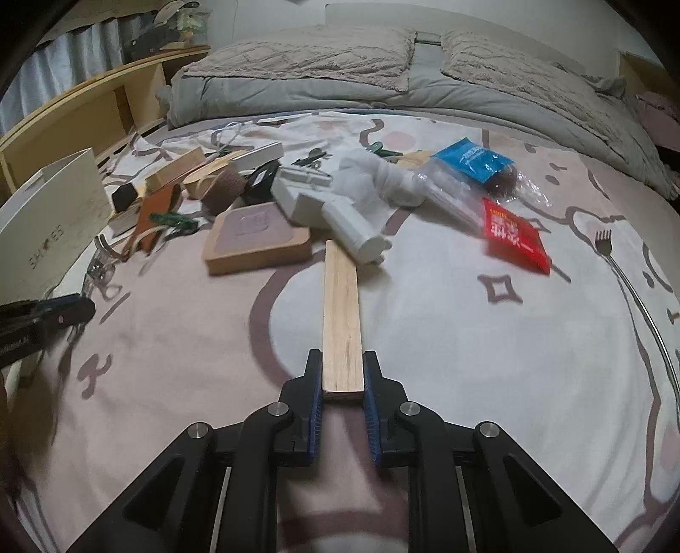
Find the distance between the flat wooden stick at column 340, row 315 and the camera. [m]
Roughly 0.126m from the viewpoint.
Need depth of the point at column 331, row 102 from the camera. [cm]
Estimated at 54.4cm.
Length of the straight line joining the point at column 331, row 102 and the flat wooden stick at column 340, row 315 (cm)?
I'd say 64.9cm.
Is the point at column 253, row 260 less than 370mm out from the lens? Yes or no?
Yes.
